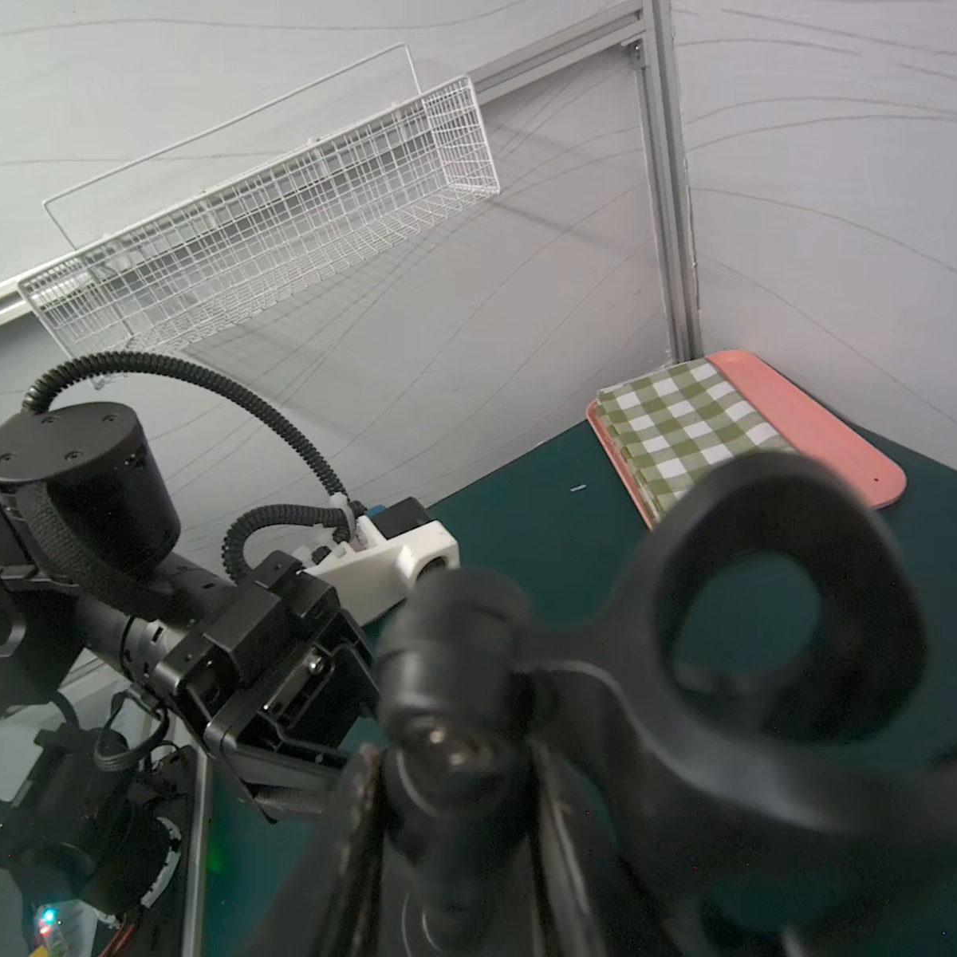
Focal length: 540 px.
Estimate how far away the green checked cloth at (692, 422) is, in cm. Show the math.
True size ~ 15.7 cm
Endpoints: (623, 458), (742, 397)
Size in the image = sqrt((742 - 623)**2 + (458 - 397)**2) = 134 px
Distance = focal length * true size / size in the image = 540 * 15.7 / 134 = 63.3 cm
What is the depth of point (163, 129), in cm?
50.7
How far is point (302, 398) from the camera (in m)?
0.650
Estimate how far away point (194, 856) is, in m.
0.443
